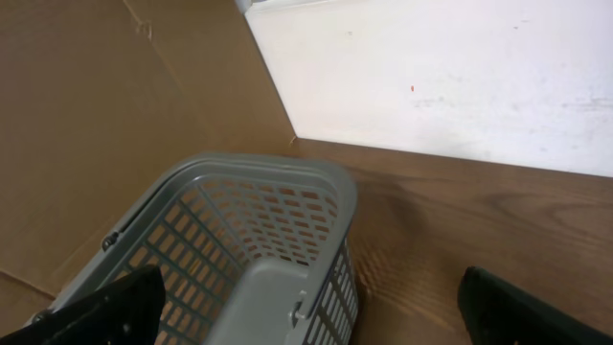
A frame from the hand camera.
Query: how much to nudge the hand left or right for the grey basket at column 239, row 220
Result: 11.5 cm to the left
Query: Distance from the jaw tips to the grey basket along the approach axis?
Result: 36.1 cm
